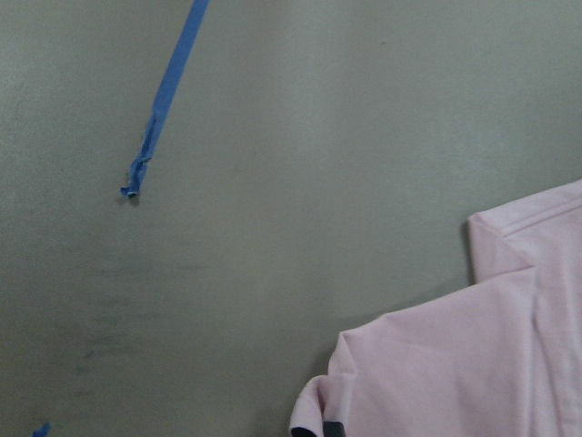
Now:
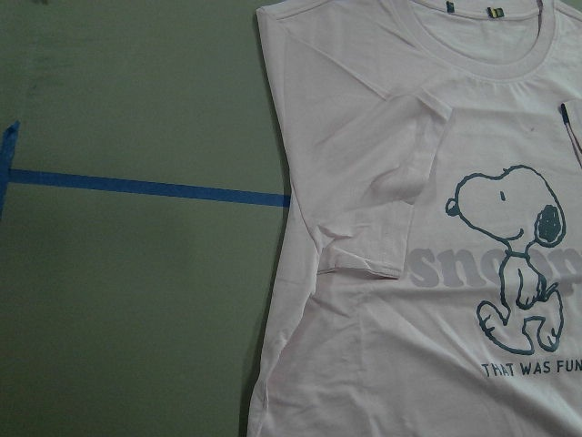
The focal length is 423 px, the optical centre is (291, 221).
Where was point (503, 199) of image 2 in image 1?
out of view
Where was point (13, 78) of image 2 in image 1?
[60, 336]
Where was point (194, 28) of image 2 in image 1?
[362, 248]
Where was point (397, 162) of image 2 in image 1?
out of view
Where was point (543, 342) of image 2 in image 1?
out of view
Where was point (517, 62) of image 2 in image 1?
out of view
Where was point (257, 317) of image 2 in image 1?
out of view
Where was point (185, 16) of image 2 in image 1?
[348, 228]
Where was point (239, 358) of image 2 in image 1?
out of view
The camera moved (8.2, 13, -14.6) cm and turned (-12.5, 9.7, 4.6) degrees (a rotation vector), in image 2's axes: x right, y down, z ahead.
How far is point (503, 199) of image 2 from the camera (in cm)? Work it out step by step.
Match in image 1: out of view, so can't triangulate
Estimated depth ≈ 38.8 cm
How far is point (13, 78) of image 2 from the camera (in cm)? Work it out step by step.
Match in image 1: (60, 336)
Lens distortion: small
Corrected for the turn = (60, 336) rotated by (12.5, -9.7, -4.6) degrees = (-23, 270)
Shift in y = 270 - 78 = 192 px
Pixels from centre = 270 - 221 = 49 px
Depth = (focal length * move down - pixels from centre * move ahead) / shift = (423 * 13 - 49 * (-14.6)) / 192 = (5499 - (-715.4)) / 192 = 6214.4 / 192 = 32.4 cm
